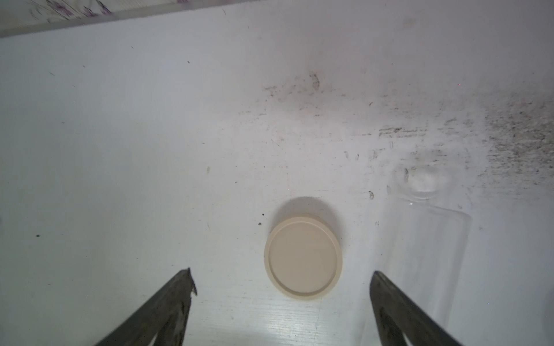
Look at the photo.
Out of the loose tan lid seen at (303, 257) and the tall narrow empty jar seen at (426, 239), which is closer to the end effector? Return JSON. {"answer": "loose tan lid"}
